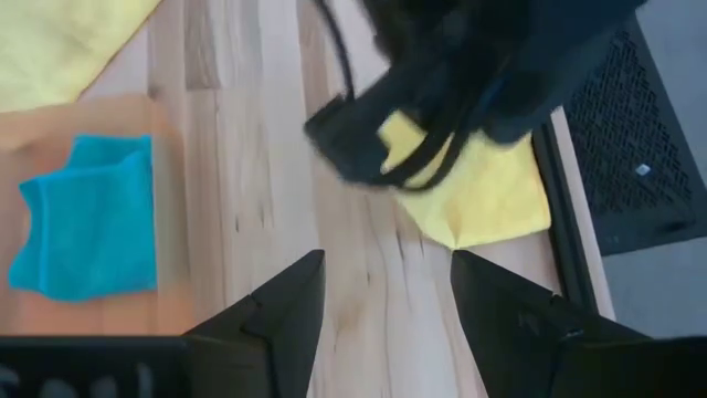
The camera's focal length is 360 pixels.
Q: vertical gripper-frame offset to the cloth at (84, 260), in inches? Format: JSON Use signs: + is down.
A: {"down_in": 4.7}
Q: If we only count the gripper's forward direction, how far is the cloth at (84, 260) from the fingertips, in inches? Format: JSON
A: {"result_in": 8.0}
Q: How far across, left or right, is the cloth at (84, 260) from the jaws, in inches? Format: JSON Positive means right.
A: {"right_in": -10.7}
